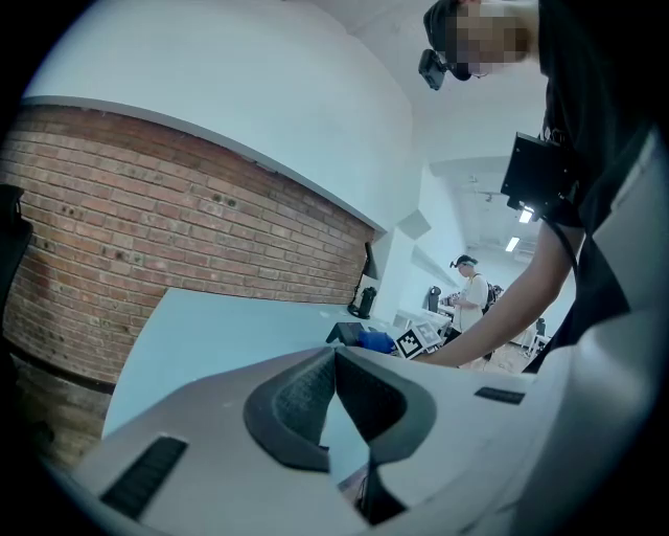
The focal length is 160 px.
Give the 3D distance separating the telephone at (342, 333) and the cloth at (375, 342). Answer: About 120 millimetres
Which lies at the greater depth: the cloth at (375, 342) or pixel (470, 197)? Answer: Pixel (470, 197)
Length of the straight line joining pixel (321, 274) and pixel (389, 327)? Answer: About 569 millimetres
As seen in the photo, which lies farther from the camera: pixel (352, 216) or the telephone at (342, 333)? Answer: Pixel (352, 216)
